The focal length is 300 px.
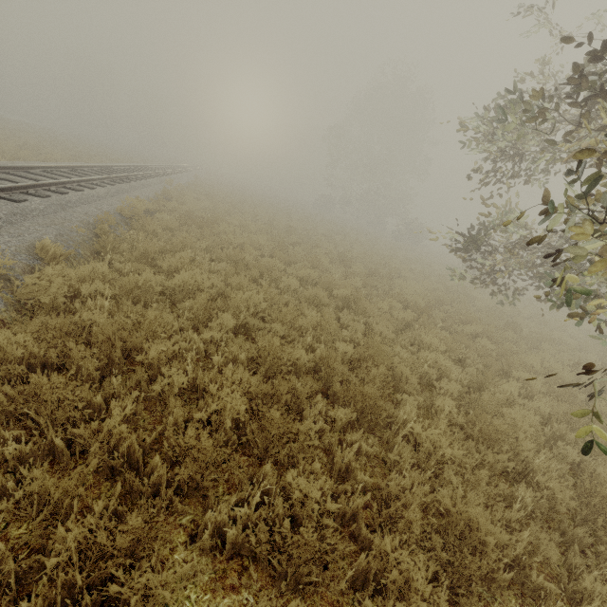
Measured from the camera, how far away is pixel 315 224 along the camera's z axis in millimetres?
25641

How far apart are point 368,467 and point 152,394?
281cm

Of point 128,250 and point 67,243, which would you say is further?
point 128,250

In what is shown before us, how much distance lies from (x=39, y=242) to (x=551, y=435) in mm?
10197

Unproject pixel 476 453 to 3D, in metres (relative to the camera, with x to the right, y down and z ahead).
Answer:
(2.27, 1.97, 3.97)

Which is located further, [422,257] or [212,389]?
[422,257]

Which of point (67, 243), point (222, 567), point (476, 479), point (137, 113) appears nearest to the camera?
point (222, 567)

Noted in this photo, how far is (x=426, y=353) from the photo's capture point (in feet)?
20.8

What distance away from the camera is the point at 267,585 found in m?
2.42

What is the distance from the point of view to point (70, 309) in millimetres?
4770

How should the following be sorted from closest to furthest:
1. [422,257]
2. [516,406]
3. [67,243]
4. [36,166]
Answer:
[516,406]
[67,243]
[36,166]
[422,257]

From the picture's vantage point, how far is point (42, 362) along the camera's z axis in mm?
3555

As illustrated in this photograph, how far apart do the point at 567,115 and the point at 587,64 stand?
152 inches

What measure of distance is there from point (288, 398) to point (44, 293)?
4.06 metres

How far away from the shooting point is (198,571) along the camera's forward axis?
2367 mm

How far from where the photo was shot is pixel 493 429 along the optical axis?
14.4 ft

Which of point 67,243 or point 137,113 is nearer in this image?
point 67,243

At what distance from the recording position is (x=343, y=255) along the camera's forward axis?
14008 mm

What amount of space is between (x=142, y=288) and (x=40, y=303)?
153 centimetres

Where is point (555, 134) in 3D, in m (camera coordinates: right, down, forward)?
(6.53, -4.39, 7.87)

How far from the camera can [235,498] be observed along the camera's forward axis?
2750mm
